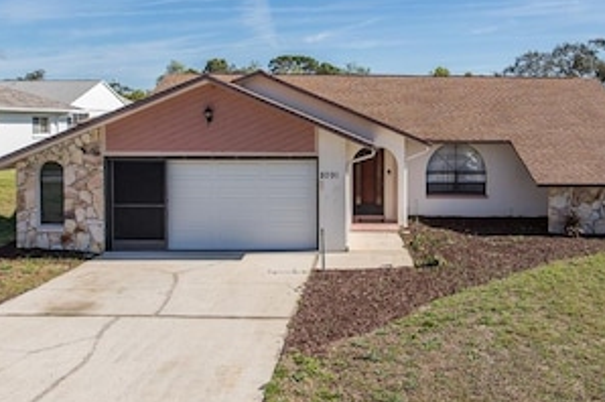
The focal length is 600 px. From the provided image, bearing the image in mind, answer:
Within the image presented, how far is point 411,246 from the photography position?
1324 centimetres

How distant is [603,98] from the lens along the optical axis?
61.4 feet

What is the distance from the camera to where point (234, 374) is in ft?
22.0

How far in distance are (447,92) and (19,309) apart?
46.5ft

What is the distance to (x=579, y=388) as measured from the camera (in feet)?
19.9

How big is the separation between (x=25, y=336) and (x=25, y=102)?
2469cm

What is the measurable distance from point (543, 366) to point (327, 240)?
22.2ft

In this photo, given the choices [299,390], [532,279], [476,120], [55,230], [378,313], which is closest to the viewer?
[299,390]

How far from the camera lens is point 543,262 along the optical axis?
11666 millimetres

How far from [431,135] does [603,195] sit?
15.0 feet

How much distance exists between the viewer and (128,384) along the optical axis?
21.3 ft

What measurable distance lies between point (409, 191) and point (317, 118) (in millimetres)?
4593

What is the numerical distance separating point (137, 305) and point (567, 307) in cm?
637

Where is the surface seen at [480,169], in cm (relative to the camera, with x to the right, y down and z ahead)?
(503, -91, 1673)

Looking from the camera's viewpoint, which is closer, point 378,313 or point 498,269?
point 378,313

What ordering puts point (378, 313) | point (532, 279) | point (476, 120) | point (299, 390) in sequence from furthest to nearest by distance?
point (476, 120) → point (532, 279) → point (378, 313) → point (299, 390)

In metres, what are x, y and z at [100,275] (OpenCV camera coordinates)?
(-3.64, 1.31, 11.10)

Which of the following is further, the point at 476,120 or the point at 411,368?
the point at 476,120

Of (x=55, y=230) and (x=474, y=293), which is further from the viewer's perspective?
(x=55, y=230)

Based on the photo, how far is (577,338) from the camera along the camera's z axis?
7492 millimetres

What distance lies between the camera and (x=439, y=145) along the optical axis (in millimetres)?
16343

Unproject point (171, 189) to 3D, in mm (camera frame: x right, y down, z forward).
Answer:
(-2808, -270, 13084)

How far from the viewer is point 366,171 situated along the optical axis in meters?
16.7
